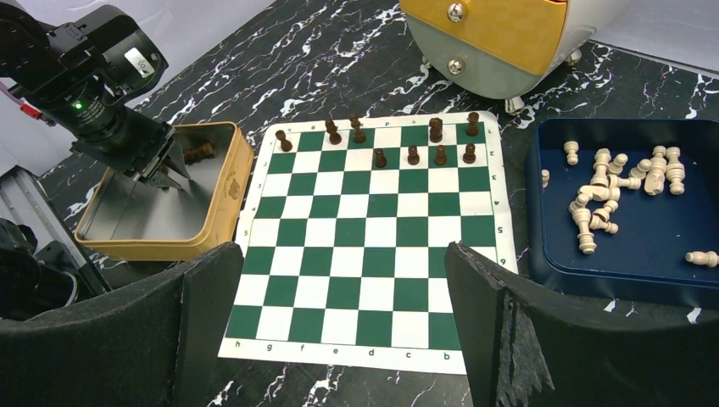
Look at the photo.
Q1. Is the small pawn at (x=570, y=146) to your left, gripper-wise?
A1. No.

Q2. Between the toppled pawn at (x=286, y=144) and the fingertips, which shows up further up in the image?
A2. The toppled pawn at (x=286, y=144).

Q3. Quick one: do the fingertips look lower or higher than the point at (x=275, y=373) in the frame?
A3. Higher.

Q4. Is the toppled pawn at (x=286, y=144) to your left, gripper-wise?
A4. Yes.

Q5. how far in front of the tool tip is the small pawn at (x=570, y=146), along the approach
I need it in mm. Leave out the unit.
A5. 247

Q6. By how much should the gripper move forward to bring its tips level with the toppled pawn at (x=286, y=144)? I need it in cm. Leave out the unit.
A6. 33

